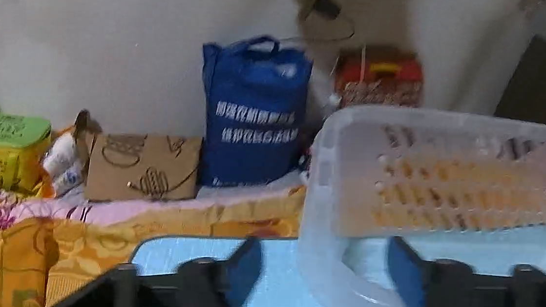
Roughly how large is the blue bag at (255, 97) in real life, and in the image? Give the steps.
True size ≈ 38.0 cm
Edge pixels: (254, 184), (257, 37)
Apparent size = √((257 − 254)² + (184 − 37)²) = 147 px
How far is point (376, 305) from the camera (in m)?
0.14
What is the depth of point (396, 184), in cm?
28.4
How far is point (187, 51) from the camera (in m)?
0.86
